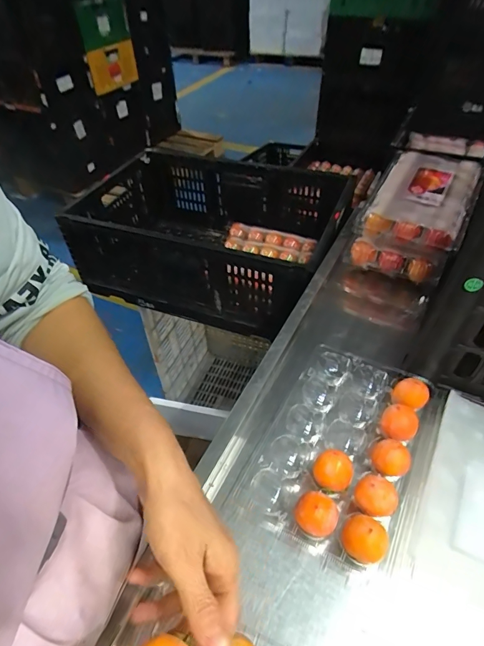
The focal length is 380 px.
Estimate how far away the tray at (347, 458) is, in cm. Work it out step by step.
Edge pixels: (375, 365), (311, 555)
True size ≈ 22.3 cm
Apparent size = √((375 − 311)² + (555 − 365)²) = 200 px
Depth = focal length × true size / apparent size = 380 × 22.3 / 200 = 42.4 cm
